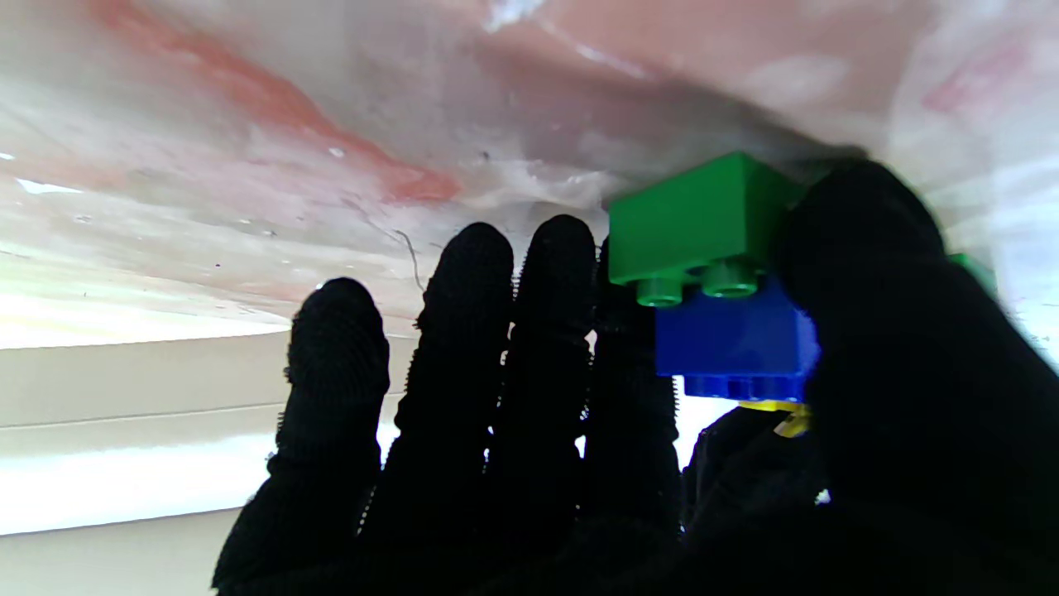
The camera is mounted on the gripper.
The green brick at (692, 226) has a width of three centimetres.
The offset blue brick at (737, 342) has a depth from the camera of nine centimetres.
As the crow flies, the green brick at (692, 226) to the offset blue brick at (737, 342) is three centimetres.
